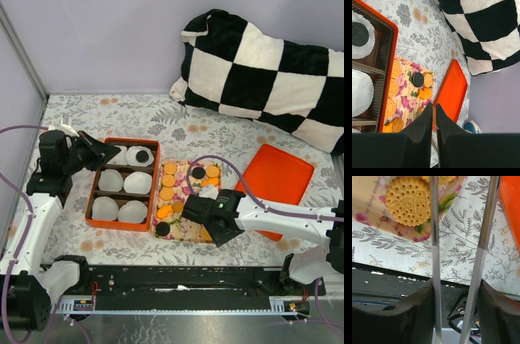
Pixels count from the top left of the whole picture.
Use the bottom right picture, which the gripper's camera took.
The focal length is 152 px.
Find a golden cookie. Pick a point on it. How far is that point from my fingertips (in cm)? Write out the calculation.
Where the fingertips would meet: pixel (456, 280), depth ~ 14.9 cm
Golden cookie: pixel (408, 201), depth ~ 15.2 cm
Forward = object depth - fingertip depth = 15.2 - 14.9 = 0.3 cm
Right of the fingertips ~ -4.9 cm
Down from the fingertips ~ -7.9 cm
Total distance = sqrt(forward**2 + right**2 + down**2) = sqrt(0.3**2 + (-4.9)**2 + (-7.9)**2) = 9.3 cm
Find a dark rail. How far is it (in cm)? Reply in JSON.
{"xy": [360, 281], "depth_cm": 20.9}
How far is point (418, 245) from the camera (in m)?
0.20
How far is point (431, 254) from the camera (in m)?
0.21
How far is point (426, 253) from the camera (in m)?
0.21
